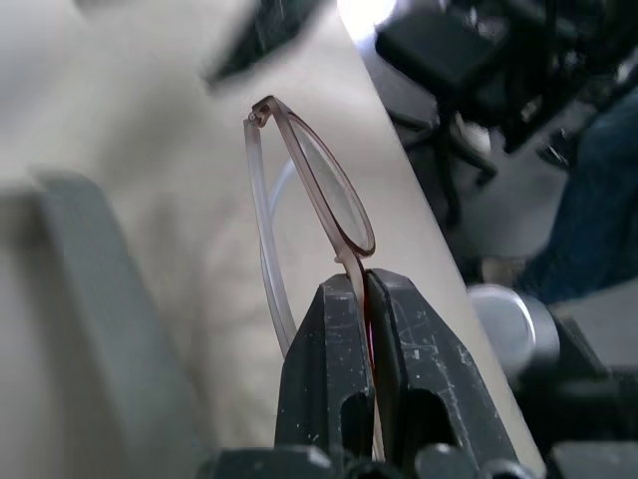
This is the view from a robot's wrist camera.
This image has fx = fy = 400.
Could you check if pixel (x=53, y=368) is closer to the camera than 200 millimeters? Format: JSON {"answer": true}
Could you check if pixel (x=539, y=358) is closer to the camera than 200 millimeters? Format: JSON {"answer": false}
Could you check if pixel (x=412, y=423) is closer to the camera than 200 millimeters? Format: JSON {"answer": true}
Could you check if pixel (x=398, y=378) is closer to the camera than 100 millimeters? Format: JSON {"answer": true}
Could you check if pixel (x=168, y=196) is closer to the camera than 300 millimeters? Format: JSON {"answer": true}
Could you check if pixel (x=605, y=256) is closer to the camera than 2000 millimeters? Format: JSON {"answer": true}
